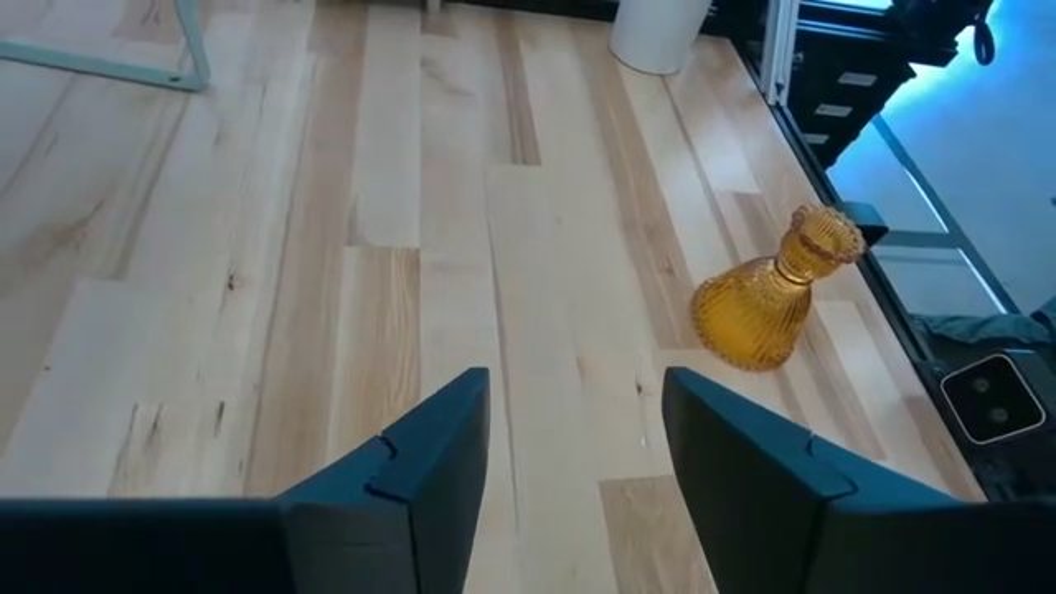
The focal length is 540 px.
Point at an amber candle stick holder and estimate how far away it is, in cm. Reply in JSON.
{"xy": [749, 312], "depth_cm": 31.9}
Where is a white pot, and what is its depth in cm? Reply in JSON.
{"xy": [657, 23], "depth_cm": 47.4}
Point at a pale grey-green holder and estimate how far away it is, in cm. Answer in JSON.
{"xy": [185, 81], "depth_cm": 38.5}
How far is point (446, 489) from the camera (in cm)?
7.3
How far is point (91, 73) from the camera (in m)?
0.38
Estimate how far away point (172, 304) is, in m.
0.29
